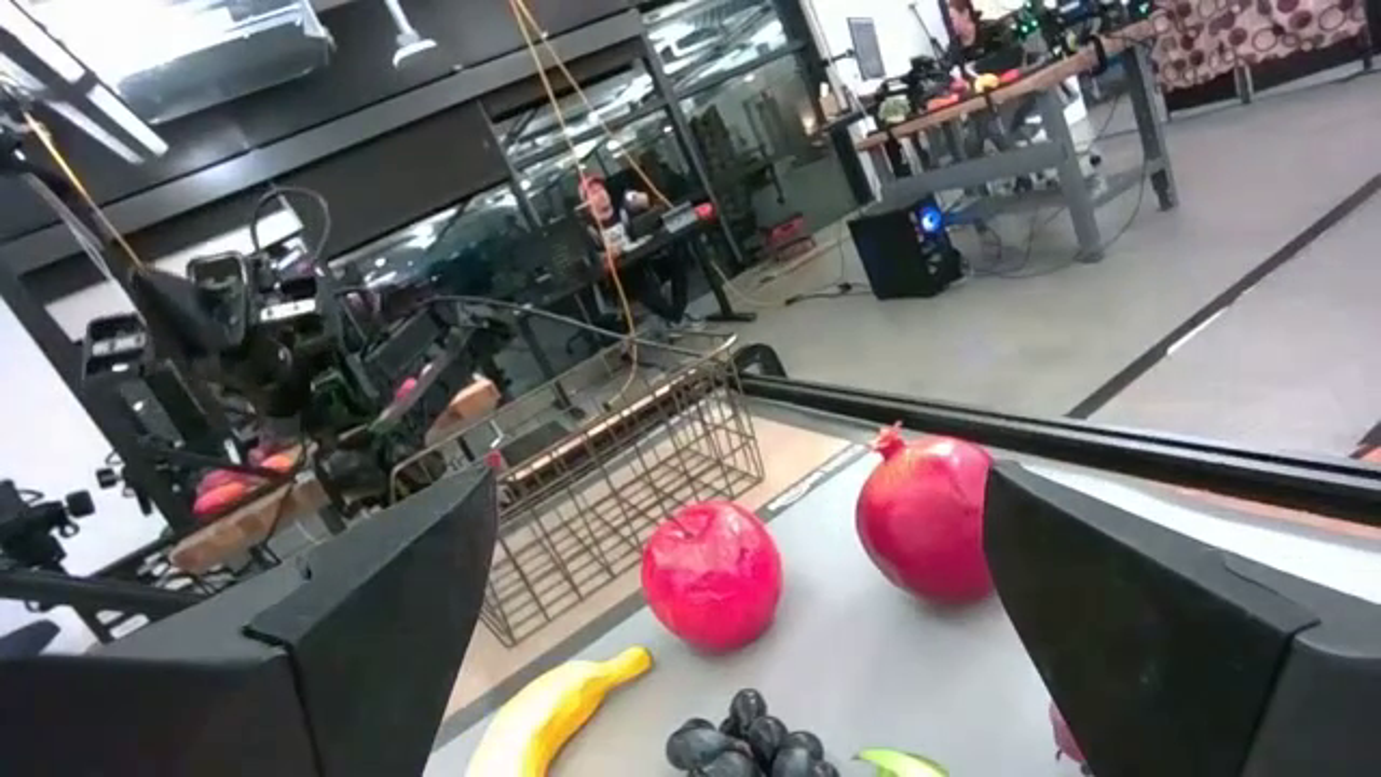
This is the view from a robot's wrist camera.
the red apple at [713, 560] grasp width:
77 millimeters
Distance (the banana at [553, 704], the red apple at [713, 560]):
116 millimeters
